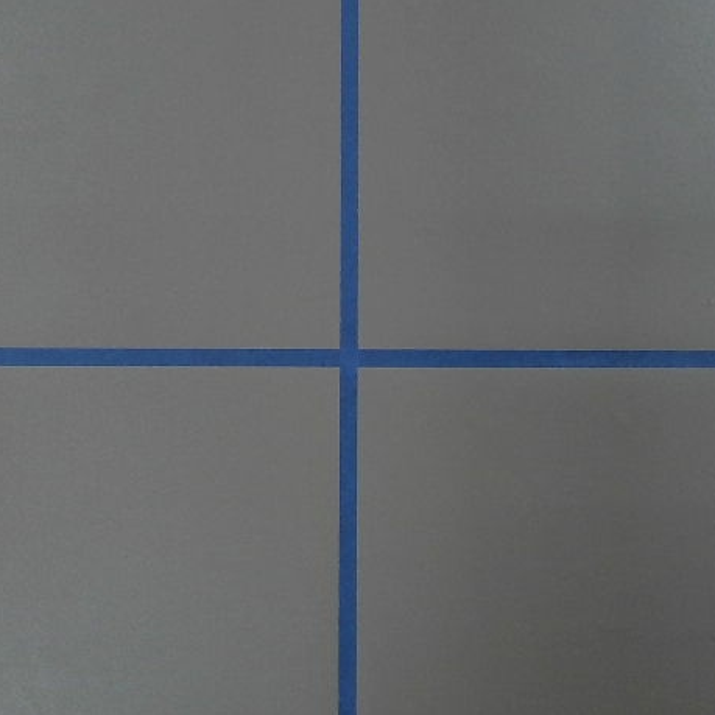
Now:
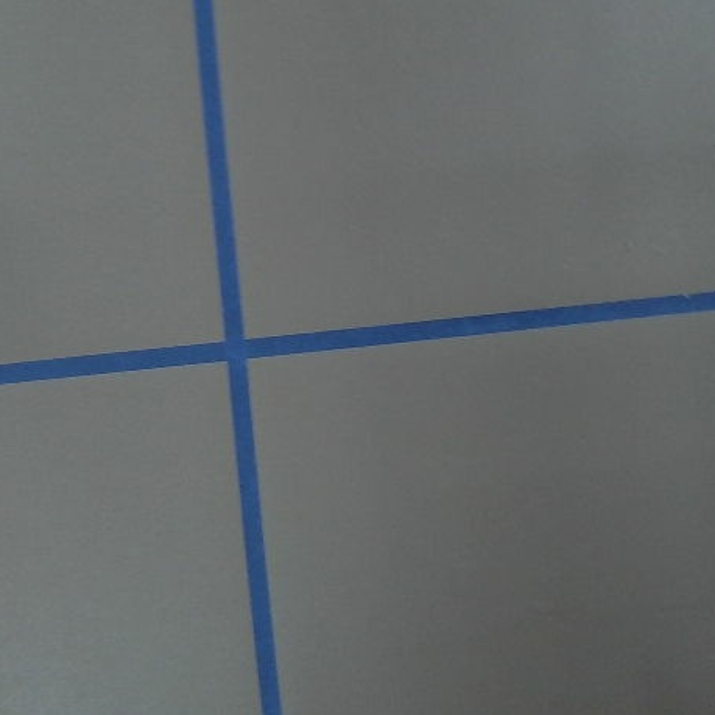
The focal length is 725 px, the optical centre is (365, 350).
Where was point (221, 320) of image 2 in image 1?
[339, 328]
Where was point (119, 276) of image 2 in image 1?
[253, 281]
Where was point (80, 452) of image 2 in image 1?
[200, 435]
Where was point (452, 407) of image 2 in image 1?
[539, 430]
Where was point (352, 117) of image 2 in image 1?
[475, 162]
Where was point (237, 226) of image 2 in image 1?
[363, 248]
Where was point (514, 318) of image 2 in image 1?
[602, 356]
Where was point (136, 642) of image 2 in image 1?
[229, 615]
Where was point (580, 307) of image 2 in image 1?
[662, 352]
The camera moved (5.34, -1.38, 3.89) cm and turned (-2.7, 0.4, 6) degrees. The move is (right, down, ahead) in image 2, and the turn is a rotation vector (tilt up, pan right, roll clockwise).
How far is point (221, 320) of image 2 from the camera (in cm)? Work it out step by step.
Match in image 1: (339, 328)
Lens distortion: small
Without the rotation = (339, 328) rotated by (2.7, -0.4, -6) degrees = (330, 297)
Shift in x = 330 - 221 = 109 px
Pixels from centre = 330 - 365 = -35 px
Depth = (focal length * move right - pixels from centre * move ahead) / shift = (725 * 5.34 - (-35) * 3.89) / 109 = (3871.5 - (-136.15)) / 109 = 4007.65 / 109 = 36.8 cm
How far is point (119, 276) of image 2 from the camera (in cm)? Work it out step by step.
Match in image 1: (253, 281)
Lens distortion: small
Without the rotation = (253, 281) rotated by (2.7, -0.4, -6) degrees = (239, 259)
Shift in x = 239 - 119 = 120 px
Pixels from centre = 239 - 365 = -126 px
Depth = (focal length * move right - pixels from centre * move ahead) / shift = (725 * 5.34 - (-126) * 3.89) / 120 = (3871.5 - (-490.14)) / 120 = 4361.64 / 120 = 36.3 cm
